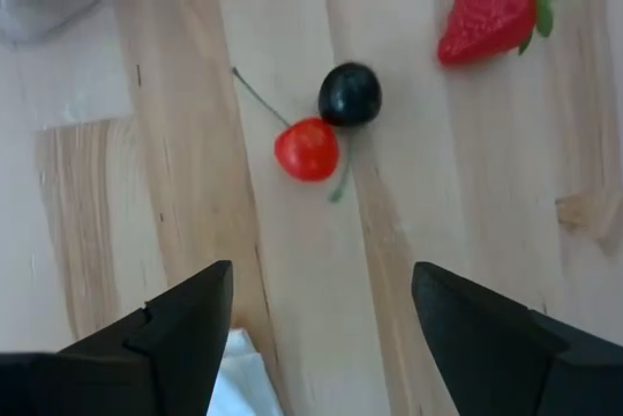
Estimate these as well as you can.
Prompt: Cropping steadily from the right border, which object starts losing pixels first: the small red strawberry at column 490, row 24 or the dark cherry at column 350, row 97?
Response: the small red strawberry

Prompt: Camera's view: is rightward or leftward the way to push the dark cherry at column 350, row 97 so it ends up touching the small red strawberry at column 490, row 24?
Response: rightward

